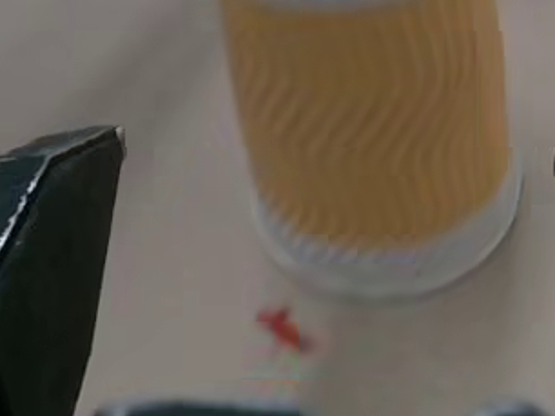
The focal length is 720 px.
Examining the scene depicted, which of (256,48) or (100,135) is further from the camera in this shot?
(256,48)

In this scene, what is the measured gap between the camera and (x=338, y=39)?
0.422 ft

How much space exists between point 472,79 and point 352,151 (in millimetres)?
29

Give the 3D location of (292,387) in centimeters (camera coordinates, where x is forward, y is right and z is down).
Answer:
(17.0, 0.4, 4.1)

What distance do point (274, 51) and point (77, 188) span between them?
0.065m

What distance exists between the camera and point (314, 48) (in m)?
0.131

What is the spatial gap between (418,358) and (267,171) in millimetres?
55

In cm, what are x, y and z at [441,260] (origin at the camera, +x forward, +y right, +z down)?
(17.2, 3.9, 1.2)

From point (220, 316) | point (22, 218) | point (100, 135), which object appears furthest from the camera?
point (220, 316)

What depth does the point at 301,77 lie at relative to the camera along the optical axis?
137 mm

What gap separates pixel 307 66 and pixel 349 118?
0.55 inches

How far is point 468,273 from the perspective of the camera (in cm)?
17.8

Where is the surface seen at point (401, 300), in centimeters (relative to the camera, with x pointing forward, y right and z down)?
(17.7, 3.0, 2.2)

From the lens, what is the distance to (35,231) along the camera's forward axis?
0.227ft

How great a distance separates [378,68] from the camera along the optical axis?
133 millimetres

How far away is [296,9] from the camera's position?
127 millimetres

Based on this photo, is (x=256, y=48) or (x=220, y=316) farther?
(x=220, y=316)

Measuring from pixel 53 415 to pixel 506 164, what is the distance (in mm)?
132

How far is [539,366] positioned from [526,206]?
43 millimetres

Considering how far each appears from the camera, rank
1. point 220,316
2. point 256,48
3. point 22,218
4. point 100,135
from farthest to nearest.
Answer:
point 220,316 > point 256,48 > point 100,135 > point 22,218

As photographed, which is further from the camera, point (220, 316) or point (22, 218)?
point (220, 316)

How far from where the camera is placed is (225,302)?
0.613 ft

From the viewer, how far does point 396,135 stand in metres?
0.143
